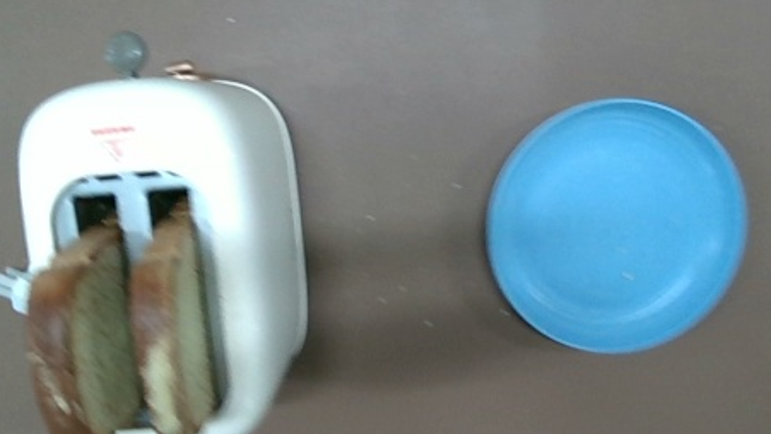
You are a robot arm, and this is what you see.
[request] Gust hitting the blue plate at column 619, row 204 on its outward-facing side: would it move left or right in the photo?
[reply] left
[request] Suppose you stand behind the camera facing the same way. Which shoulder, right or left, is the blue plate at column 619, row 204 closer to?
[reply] right
